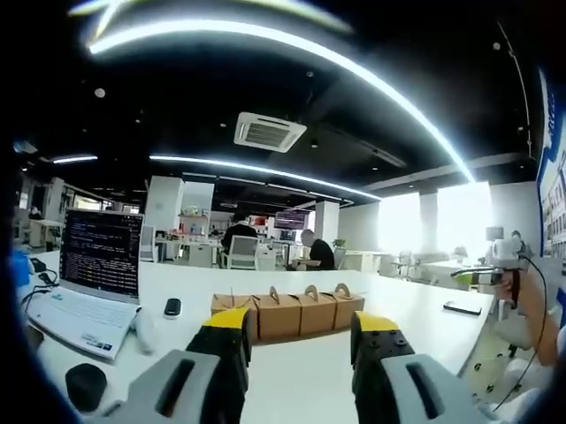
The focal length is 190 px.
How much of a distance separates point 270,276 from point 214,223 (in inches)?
192.91

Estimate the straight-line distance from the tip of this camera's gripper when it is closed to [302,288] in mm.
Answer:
772

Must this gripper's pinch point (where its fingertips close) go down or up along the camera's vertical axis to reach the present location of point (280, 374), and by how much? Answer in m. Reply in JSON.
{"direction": "down", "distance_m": 0.199}

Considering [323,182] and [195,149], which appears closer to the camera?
[195,149]

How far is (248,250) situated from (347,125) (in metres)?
2.580

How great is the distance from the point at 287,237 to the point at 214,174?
2.952 m

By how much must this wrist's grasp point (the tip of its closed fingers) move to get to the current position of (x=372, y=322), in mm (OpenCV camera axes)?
(44, 2, -38)

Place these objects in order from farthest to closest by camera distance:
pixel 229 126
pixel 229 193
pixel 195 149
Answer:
pixel 229 193
pixel 195 149
pixel 229 126

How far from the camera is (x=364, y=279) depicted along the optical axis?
1.136 meters

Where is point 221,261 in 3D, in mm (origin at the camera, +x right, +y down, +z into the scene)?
(-1282, 564, 2962)

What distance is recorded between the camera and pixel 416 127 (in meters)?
2.303

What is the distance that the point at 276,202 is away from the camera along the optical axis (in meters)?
5.741

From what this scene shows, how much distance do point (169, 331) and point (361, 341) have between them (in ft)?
1.389

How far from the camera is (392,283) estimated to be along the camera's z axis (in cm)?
100.3

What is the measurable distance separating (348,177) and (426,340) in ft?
15.769

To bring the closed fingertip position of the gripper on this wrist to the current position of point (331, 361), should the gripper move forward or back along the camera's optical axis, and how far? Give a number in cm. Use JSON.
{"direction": "forward", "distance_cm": 16.6}

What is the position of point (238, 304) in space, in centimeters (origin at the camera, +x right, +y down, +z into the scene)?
(-12.4, 16.2, 35.8)

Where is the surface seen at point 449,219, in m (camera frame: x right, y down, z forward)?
(3.731, -0.207, 3.424)

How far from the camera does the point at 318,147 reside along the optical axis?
3421 mm

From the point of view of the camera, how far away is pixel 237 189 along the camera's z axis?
542.5 cm

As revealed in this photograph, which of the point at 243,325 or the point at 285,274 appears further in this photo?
the point at 285,274

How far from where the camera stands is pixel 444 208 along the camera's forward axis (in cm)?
358.2

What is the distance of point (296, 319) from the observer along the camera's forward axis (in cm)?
39.4

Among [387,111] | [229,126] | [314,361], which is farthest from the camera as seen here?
[229,126]

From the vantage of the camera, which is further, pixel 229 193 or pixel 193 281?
pixel 229 193

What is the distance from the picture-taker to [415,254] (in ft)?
13.645

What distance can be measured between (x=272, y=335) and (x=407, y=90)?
270.2 cm
